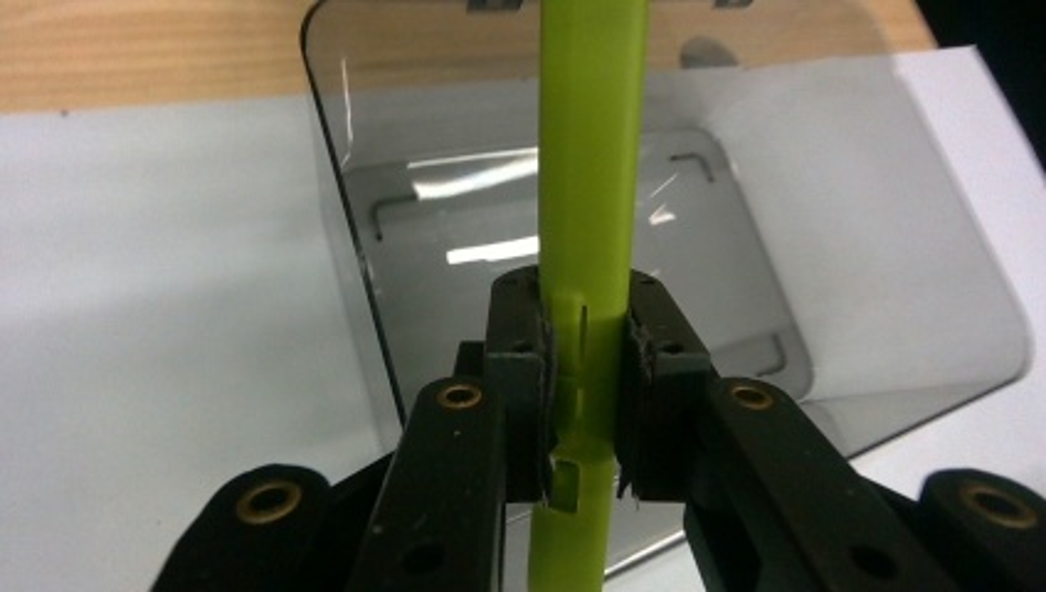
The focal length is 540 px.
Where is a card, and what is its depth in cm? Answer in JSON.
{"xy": [590, 159], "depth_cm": 7.9}
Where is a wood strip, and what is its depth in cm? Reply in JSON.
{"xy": [134, 48], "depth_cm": 24.1}
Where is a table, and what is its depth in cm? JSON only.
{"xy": [149, 270], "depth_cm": 20.1}
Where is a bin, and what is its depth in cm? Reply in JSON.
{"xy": [862, 307], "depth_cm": 25.3}
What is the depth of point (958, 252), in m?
0.211
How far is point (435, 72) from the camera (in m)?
0.213
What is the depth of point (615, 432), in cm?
9.1
